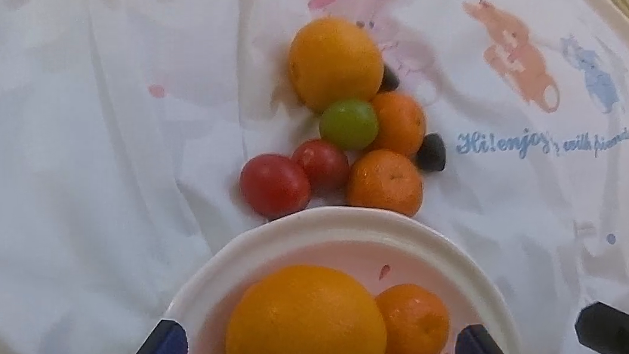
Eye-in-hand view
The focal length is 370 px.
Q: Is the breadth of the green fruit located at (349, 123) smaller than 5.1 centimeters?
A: yep
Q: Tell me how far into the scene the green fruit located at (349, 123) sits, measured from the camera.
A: 19.0 centimeters
